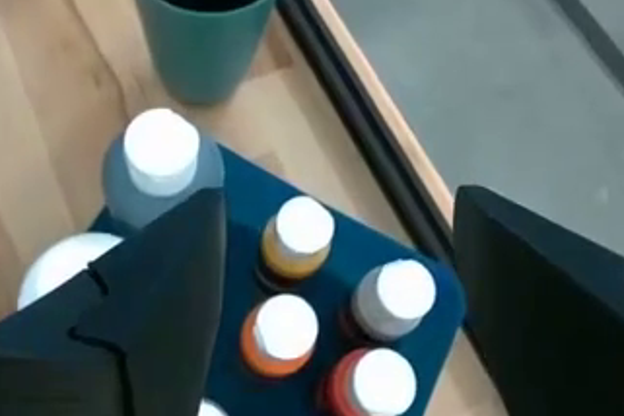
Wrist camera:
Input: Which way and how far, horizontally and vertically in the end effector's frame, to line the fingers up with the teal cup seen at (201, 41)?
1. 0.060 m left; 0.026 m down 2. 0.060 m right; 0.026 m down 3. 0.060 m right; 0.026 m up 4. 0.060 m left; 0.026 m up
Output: 1
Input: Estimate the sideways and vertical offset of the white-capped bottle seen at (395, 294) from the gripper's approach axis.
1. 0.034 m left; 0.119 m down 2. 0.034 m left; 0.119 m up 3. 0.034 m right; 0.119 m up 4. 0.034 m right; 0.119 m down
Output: 4
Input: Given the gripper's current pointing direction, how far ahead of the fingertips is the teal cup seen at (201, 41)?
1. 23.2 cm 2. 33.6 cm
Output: 1
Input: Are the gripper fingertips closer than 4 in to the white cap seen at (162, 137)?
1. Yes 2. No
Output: 2
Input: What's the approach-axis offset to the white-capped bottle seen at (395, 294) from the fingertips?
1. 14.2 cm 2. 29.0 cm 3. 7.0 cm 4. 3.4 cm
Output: 1
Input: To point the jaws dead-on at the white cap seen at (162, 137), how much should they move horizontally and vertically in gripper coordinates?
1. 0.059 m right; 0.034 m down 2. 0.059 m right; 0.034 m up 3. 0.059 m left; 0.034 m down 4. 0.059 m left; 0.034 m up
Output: 3
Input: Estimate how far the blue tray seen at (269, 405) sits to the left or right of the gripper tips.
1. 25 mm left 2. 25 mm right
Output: 1
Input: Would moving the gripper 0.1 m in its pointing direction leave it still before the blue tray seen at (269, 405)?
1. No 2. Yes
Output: 2
